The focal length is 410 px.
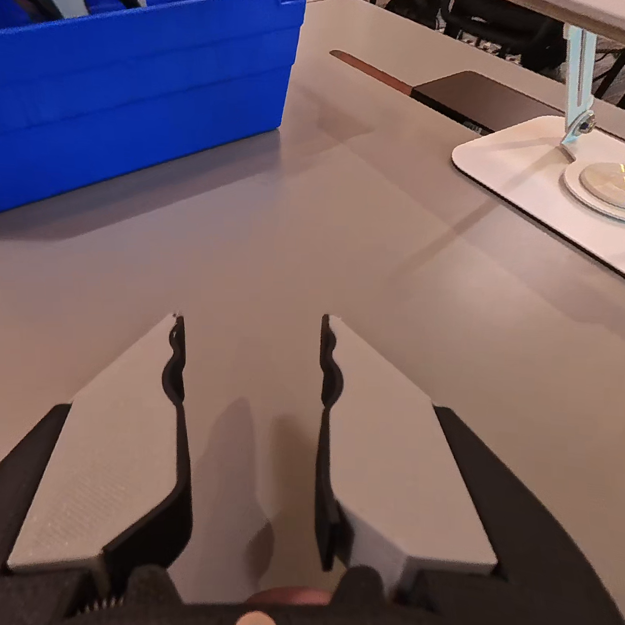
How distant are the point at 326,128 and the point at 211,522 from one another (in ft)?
1.169

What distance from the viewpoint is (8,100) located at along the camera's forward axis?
22.6 centimetres

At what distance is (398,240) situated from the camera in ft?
1.005

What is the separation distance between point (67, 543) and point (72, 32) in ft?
0.903

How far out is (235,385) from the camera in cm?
20.6

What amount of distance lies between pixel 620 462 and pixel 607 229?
19.4 centimetres

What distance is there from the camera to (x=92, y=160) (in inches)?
11.25

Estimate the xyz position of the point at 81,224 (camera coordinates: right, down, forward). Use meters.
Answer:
(-0.162, -0.060, 0.271)

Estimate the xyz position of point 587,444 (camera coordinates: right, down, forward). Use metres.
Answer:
(0.132, 0.067, 0.218)

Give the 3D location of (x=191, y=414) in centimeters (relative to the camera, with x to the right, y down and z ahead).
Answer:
(-6.2, 5.1, 19.1)

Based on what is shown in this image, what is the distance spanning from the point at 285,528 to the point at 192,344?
0.353ft

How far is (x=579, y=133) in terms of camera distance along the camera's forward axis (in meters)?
0.415

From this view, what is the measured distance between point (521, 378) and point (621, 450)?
2.11 inches

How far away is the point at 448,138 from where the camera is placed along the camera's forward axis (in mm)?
418

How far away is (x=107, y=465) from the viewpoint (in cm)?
7.0

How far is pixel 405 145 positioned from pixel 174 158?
204 mm

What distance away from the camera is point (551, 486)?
0.199 m

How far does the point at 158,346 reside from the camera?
107 mm
